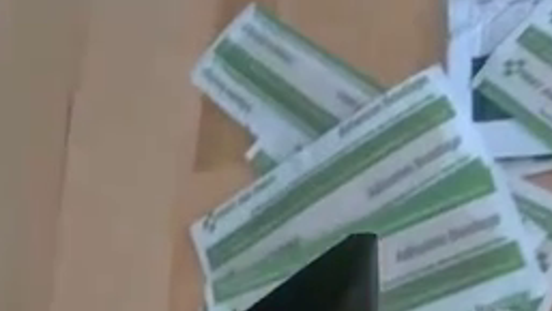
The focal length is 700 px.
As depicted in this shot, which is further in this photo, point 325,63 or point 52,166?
point 52,166

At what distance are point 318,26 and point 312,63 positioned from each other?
0.014m

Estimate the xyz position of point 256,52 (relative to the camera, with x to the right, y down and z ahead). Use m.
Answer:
(-0.005, -0.034, 0.235)

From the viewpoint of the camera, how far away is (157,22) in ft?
0.867

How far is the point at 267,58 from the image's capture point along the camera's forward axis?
23.2 cm

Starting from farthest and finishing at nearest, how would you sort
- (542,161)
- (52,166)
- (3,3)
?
(3,3), (52,166), (542,161)

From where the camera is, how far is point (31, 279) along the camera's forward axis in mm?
245

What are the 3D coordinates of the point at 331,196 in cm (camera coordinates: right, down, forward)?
(1.6, 1.1, 19.5)

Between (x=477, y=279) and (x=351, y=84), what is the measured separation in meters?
0.072

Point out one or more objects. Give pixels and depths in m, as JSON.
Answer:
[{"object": "strips", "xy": [490, 258], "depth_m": 0.168}]

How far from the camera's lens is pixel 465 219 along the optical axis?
17.3cm

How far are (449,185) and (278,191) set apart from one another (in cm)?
5.2

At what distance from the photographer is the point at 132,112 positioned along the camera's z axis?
0.252 meters

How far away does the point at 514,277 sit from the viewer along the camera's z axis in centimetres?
16.4

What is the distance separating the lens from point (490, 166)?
0.568 ft

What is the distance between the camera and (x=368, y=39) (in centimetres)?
21.6

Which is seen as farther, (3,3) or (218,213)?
(3,3)

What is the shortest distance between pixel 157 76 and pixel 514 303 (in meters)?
0.147
